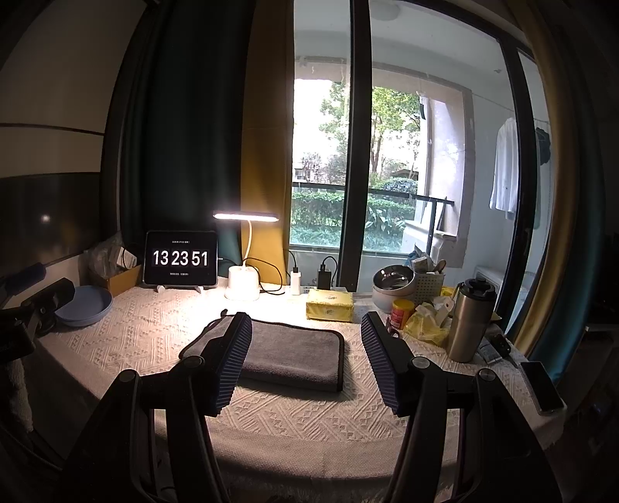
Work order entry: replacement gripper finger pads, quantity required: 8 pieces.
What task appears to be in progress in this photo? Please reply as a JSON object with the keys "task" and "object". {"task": "folding or handling a cloth on a table", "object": "folded cloth"}
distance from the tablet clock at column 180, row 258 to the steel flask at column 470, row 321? Around 79.2 centimetres.
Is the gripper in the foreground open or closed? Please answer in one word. Open
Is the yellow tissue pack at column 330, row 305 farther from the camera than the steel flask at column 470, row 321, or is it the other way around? The yellow tissue pack, I'd say.
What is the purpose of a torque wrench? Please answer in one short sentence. A torque wrench is used to tighten a fastener to a specified torque.
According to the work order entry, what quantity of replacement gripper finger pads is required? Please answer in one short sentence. The work order requires 8 pieces.
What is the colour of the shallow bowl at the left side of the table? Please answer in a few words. It is blue.
